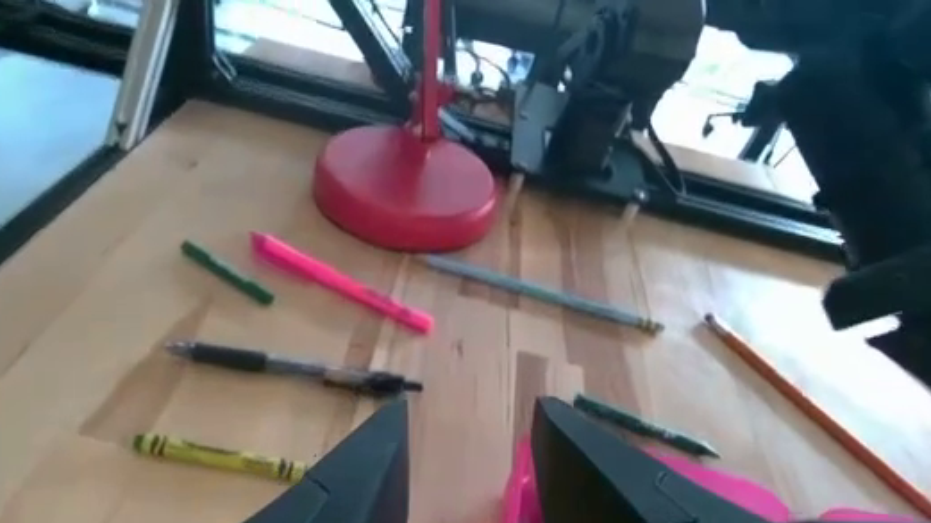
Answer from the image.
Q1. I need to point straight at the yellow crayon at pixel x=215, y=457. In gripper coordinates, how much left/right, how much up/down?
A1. left 10.3 cm, down 9.8 cm

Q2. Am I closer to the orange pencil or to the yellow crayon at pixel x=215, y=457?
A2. the yellow crayon

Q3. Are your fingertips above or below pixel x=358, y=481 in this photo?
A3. above

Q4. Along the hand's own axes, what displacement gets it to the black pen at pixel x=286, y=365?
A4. left 8.0 cm, down 7.6 cm, forward 19.5 cm

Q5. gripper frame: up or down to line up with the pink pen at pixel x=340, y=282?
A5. down

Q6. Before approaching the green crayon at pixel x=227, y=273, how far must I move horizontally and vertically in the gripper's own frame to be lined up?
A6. left 12.6 cm, down 4.1 cm

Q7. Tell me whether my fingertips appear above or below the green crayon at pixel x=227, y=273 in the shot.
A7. below

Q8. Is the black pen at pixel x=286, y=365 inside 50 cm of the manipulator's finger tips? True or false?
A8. true

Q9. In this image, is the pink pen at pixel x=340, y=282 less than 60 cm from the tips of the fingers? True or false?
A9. true

